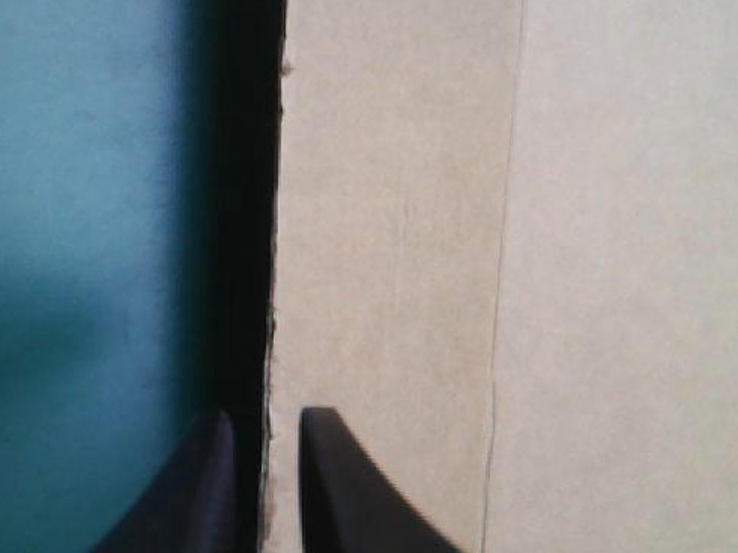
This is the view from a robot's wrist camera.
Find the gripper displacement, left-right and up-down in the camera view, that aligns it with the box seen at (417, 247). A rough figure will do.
4 cm right, then 0 cm up
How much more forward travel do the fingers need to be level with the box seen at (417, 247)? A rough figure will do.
10 cm
